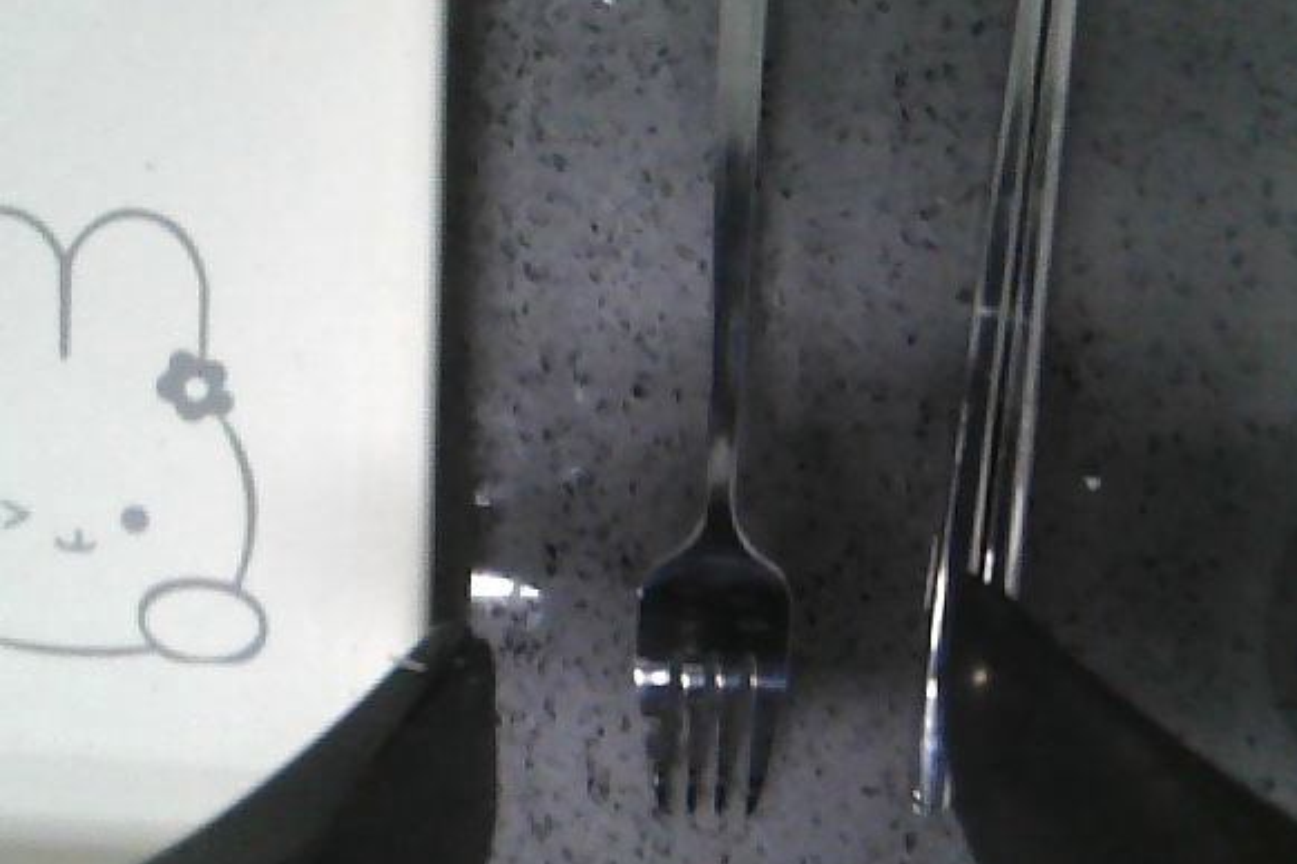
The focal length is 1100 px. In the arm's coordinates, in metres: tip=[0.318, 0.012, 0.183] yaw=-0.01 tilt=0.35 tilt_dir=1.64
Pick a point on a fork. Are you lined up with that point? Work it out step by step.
Fork: pixel (711, 637)
Going straight down, the gripper lands at: (743, 594)
Gap right in the picture ≈ -0.005 m
Gap up in the picture ≈ -0.007 m
Picture right, in the arm's axes = (cos(yaw), sin(yaw)) = (cos(-0.01), sin(-0.01)) = (1.000, -0.010)
Picture up, in the arm's axes = (-sin(yaw), cos(yaw)) = (0.010, 1.000)
Move = gap right × picture right + gap up × picture up = -0.005 × (1.000, -0.010) + (-0.007) × (0.010, 1.000) = (-0.005, -0.007) m
New position = tip + move = (0.318, 0.012) + (-0.005, -0.007) = (0.313, 0.005) m
Length of the move = √((-0.005)² + (-0.007)²) = 0.009 m
Lined up (within 0.02 m)? 0.009 < 0.02, so yes
